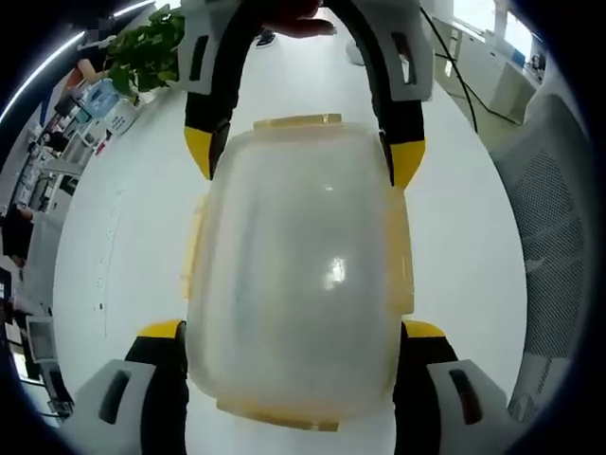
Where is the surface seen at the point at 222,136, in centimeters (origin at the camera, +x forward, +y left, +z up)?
(11.6, 5.1, 6.2)

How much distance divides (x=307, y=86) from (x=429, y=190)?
0.765 feet

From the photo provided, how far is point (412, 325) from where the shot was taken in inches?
3.47

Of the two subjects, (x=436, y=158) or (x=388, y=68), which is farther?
(x=436, y=158)

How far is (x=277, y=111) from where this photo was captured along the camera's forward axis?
0.782ft

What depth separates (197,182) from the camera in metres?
0.216

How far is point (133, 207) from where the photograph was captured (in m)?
0.233

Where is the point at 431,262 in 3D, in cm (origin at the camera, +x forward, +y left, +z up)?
(14.2, -11.2, -2.7)

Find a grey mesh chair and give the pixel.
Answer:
(554,237)

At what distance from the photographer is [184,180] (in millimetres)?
223

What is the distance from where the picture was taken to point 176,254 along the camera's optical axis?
18.6 centimetres

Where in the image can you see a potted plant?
(147,47)

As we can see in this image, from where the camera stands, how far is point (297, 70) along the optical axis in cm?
28.2

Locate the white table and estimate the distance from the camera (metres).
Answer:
(133,218), 0.224 metres

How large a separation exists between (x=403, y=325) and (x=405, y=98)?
11.8 centimetres

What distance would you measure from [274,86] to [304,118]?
208 millimetres

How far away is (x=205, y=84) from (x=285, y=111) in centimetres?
17.9

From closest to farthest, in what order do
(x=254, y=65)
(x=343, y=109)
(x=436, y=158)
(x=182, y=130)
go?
(x=436, y=158), (x=343, y=109), (x=182, y=130), (x=254, y=65)

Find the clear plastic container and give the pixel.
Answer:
[299, 276]

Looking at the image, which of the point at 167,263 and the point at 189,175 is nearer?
the point at 167,263

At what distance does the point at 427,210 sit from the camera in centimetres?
15.8
